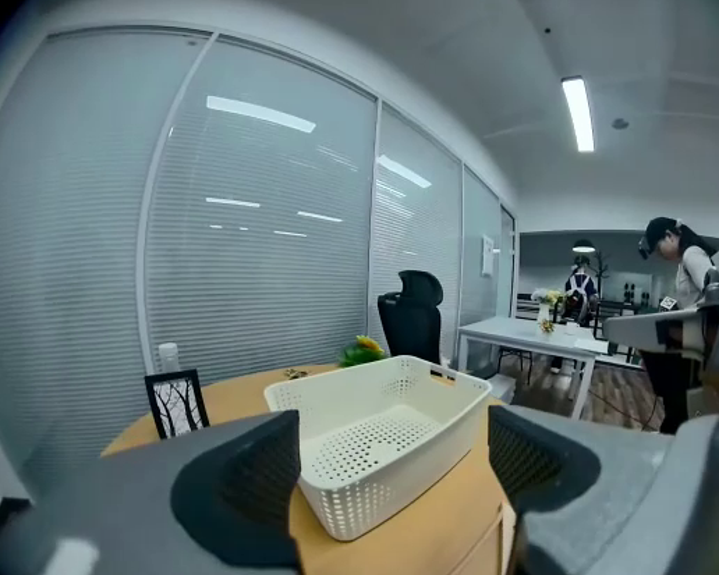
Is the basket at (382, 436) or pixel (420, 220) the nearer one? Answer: The basket at (382, 436).
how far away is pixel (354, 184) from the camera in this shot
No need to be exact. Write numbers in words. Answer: Four feet.
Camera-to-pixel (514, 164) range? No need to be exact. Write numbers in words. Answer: Nine feet.
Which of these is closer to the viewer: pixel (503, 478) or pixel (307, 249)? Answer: Pixel (503, 478).
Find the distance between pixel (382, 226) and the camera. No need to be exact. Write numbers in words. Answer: Four feet.
